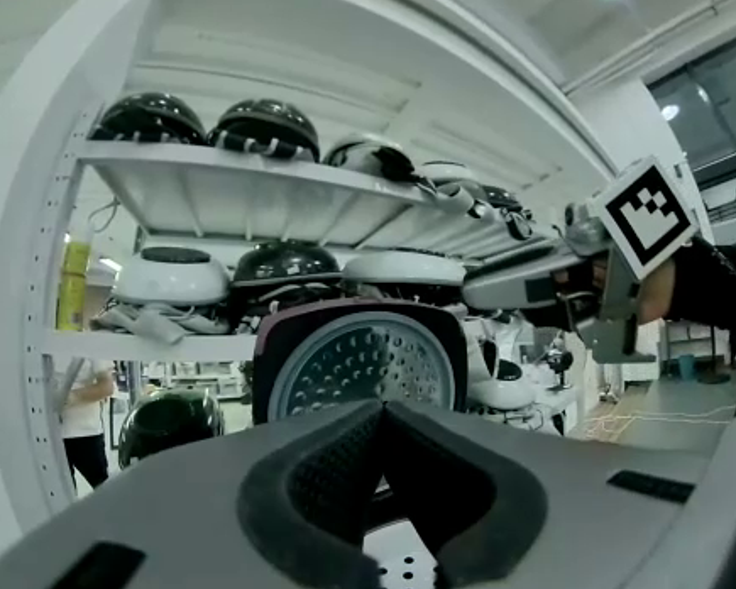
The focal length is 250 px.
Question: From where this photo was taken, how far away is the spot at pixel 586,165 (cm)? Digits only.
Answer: 162.3

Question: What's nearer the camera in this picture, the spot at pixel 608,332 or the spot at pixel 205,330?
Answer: spot at pixel 608,332

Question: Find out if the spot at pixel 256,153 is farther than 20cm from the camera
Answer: Yep.

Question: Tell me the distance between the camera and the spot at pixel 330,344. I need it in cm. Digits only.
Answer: 27.2

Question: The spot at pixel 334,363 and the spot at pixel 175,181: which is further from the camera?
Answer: spot at pixel 175,181

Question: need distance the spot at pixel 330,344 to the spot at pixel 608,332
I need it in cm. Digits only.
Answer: 26.0

